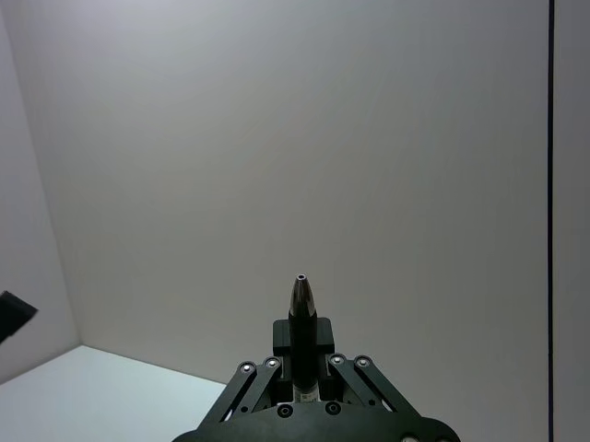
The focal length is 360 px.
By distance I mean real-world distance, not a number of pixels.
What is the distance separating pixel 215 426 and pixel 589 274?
41.5 cm

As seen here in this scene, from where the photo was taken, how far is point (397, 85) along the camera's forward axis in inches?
16.29

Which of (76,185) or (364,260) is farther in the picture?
(76,185)

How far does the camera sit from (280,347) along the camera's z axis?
0.460ft

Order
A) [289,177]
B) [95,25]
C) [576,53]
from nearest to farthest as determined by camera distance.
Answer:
[576,53] < [289,177] < [95,25]

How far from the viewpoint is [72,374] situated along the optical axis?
746 mm

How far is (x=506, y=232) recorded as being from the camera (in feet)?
1.28

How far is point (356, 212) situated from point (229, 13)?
32.4 cm

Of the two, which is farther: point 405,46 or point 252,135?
point 252,135

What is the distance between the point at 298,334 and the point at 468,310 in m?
0.36

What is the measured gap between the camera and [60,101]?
28.10 inches

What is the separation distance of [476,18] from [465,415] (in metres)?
0.46

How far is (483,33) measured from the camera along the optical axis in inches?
14.23

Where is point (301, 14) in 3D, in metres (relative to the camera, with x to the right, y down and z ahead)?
(0.011, -0.258, 0.449)

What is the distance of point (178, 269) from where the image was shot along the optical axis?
657 millimetres

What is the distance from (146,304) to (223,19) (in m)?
0.54

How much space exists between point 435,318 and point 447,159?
7.67 inches

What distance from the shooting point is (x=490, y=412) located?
1.441 ft

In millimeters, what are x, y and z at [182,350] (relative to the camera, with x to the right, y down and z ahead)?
(-213, 250, 699)

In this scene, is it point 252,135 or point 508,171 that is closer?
point 508,171

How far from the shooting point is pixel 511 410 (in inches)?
16.80

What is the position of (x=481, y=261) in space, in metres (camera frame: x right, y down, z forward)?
(0.214, 0.046, 0.409)

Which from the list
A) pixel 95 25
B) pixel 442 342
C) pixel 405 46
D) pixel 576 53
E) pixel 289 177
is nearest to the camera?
pixel 576 53
